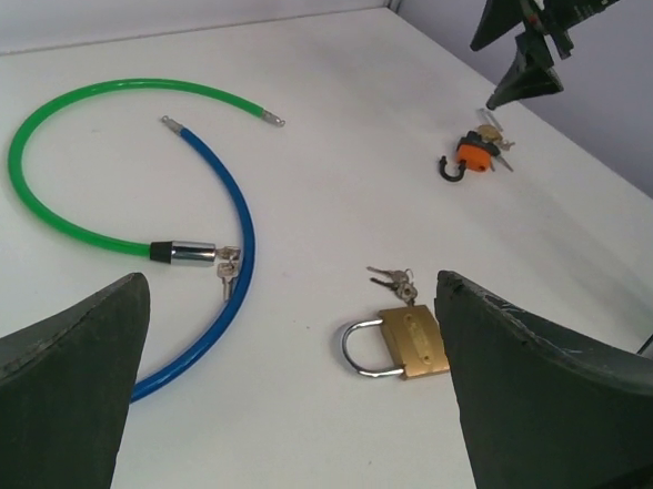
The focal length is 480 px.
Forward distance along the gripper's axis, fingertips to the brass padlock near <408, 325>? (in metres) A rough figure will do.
0.13 metres
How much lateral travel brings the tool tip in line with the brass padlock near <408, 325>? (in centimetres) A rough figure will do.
10 centimetres right
